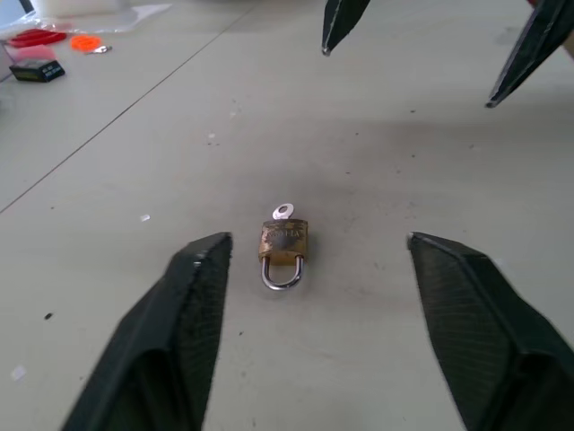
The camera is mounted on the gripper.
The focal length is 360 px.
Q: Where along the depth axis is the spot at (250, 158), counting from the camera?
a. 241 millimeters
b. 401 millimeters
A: a
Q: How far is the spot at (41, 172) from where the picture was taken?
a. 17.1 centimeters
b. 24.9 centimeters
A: b
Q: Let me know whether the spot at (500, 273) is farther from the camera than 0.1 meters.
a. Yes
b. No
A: b
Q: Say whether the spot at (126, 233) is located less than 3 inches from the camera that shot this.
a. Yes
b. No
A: b
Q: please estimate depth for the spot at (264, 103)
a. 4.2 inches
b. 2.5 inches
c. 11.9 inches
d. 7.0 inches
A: c
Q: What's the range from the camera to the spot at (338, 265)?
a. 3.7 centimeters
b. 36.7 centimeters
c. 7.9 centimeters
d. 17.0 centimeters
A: d
